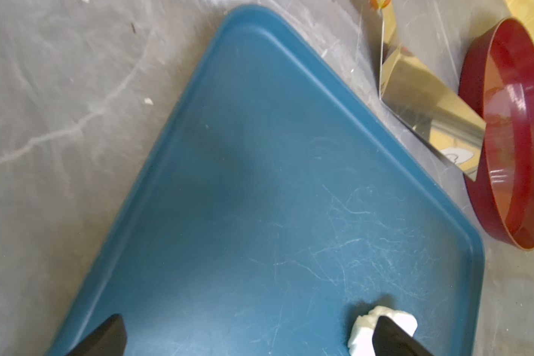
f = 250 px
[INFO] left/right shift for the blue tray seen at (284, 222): right by 27 mm
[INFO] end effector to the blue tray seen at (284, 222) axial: 78 mm
